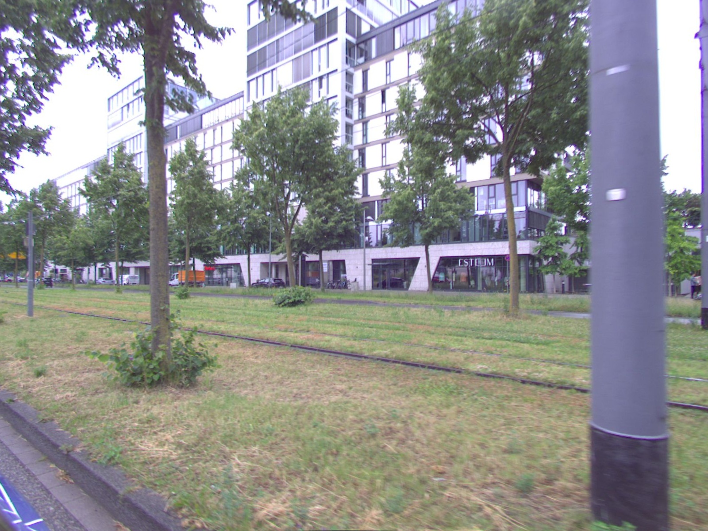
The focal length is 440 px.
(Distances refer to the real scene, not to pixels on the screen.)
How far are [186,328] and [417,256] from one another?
114 feet

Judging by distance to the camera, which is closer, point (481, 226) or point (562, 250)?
point (562, 250)

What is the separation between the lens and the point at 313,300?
2026 centimetres

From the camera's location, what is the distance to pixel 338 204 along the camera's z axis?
1864 centimetres

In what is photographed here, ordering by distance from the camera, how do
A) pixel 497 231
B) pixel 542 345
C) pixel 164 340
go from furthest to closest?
1. pixel 497 231
2. pixel 164 340
3. pixel 542 345

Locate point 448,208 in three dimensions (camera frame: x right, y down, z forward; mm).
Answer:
(5719, -3372, 26701)

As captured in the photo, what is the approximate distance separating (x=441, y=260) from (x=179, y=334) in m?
35.0

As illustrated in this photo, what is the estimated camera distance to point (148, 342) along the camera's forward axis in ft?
31.3

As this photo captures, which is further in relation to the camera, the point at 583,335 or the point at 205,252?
the point at 205,252

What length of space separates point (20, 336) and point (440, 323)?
37.1 ft

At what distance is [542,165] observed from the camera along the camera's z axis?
16553 millimetres

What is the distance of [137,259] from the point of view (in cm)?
6143

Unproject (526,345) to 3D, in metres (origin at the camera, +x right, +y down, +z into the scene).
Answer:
(3.47, 1.57, 8.96)

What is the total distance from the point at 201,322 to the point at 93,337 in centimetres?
371

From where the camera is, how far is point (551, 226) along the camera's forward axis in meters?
37.1

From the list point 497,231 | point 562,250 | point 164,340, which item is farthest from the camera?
point 497,231

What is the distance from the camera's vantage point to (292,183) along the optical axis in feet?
61.9

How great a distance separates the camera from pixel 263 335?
422 inches

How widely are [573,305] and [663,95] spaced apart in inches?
811

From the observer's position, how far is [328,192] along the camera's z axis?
18674 millimetres

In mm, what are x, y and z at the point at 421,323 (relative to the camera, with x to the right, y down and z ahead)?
(2086, 1764, 13749)

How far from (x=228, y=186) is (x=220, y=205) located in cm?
4250

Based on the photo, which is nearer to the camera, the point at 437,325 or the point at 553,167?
the point at 437,325
